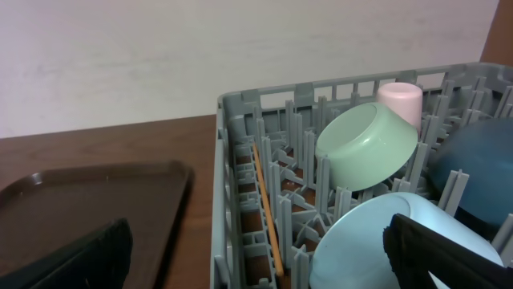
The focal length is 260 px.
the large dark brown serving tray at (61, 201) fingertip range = 44.0 centimeters
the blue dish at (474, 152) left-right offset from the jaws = Right: 21.0 centimeters
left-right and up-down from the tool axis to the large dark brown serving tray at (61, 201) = Left: 30.7 centimeters, down: 18.2 centimeters
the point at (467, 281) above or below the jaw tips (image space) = Below
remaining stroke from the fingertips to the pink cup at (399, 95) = 27.7 centimeters
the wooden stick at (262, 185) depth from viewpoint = 35.5 centimeters
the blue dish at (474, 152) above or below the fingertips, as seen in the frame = Above
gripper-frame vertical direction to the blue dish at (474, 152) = Down
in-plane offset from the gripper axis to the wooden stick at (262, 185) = Right: 1.0 centimeters, down: 12.9 centimeters
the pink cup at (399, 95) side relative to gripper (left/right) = Right
